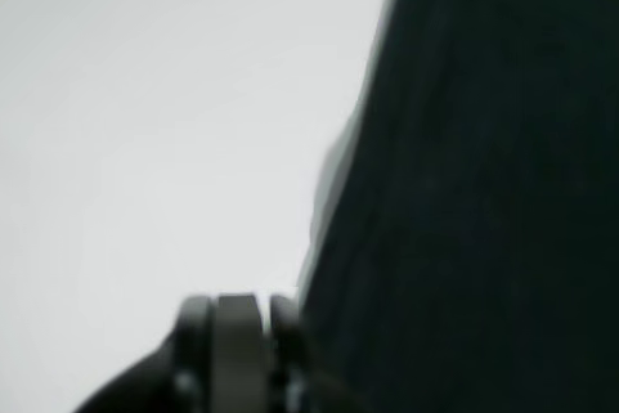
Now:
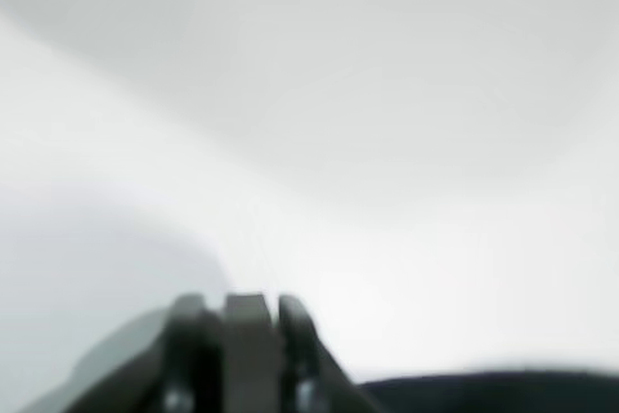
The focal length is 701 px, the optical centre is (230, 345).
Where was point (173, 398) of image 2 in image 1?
on the gripper
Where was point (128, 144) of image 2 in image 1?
out of view
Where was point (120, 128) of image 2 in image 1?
out of view
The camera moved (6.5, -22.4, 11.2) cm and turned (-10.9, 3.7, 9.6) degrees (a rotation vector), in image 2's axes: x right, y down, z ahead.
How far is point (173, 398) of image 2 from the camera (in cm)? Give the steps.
Match in image 1: it moves with the camera, so can't triangulate
Depth ≈ 9.4 cm
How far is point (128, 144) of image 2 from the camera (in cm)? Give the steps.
Match in image 1: out of view, so can't triangulate
Depth ≈ 12.3 cm
